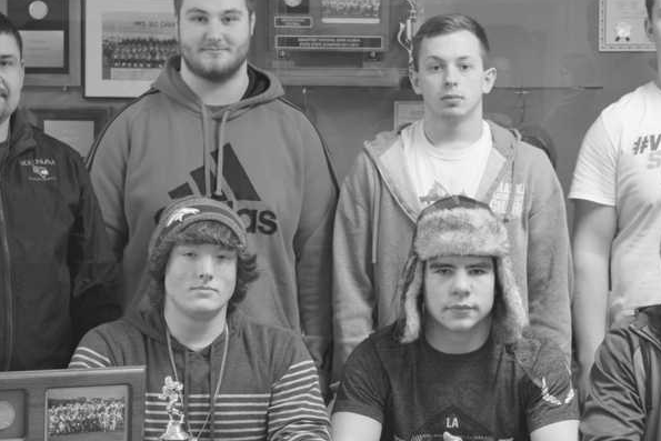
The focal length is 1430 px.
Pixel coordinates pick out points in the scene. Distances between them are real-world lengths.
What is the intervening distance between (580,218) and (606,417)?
2.98 ft

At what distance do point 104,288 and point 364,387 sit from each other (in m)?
0.71

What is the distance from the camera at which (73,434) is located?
256 centimetres

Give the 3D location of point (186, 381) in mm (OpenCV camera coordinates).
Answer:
(-301, 336, 2987)

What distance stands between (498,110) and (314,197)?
4.37 feet

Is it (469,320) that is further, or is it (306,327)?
(306,327)

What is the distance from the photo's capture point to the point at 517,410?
3039mm

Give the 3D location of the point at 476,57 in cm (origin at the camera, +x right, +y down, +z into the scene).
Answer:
(35, -39, 345)

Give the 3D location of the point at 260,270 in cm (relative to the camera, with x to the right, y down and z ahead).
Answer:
(-17, 12, 346)

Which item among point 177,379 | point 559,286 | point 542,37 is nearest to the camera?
point 177,379

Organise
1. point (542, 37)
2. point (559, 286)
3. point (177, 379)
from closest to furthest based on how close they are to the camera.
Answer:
point (177, 379) < point (559, 286) < point (542, 37)

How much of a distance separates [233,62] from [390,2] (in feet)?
4.59

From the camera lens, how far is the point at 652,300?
3.56 metres

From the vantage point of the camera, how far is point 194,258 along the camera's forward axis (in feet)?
9.78

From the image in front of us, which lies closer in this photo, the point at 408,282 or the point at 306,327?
the point at 408,282

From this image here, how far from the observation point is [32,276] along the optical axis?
324cm

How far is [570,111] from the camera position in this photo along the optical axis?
188 inches

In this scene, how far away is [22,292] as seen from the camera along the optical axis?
10.6 ft

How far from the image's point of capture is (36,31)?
483 cm

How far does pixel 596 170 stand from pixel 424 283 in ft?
2.76

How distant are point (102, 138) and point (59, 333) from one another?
0.60 meters

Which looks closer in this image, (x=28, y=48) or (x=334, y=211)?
(x=334, y=211)

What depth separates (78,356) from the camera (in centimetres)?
302
